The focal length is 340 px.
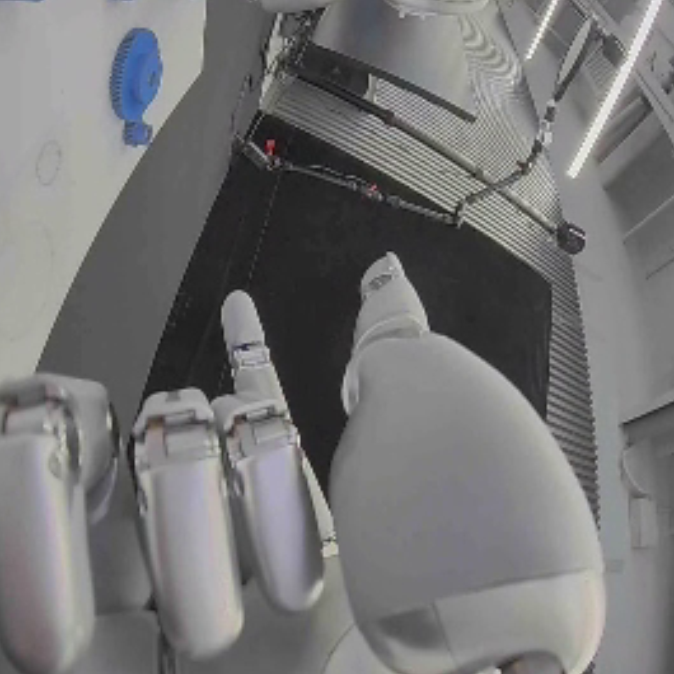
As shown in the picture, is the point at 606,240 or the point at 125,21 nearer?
the point at 125,21

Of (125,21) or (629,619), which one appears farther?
(629,619)

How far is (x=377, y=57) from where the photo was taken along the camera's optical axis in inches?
23.94

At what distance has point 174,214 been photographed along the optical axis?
460mm

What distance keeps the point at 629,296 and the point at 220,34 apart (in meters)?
2.904

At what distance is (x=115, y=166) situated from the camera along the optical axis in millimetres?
251

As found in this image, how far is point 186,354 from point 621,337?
8.345 ft

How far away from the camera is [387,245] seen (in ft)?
3.635

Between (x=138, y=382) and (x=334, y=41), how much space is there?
0.620 m

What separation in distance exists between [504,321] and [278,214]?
86.8cm

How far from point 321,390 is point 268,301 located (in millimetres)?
252

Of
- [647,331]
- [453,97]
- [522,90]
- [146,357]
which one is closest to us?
[146,357]

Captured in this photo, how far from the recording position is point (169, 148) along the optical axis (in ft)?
1.194

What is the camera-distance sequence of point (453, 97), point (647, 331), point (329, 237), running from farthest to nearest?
point (647, 331) → point (329, 237) → point (453, 97)

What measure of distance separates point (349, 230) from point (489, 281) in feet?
1.832

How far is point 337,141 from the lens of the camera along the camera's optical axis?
1.115 metres

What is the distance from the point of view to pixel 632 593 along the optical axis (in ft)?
4.231

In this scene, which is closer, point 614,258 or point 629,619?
point 629,619

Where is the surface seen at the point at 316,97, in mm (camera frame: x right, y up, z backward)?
(-79, 706, -1151)

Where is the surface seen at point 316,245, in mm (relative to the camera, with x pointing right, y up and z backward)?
(-63, 227, -1044)

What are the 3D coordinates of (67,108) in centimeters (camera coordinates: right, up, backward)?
(-17.4, 11.9, -16.3)

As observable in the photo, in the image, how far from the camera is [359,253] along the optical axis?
3.526 ft

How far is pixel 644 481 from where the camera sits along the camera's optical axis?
149.9 centimetres
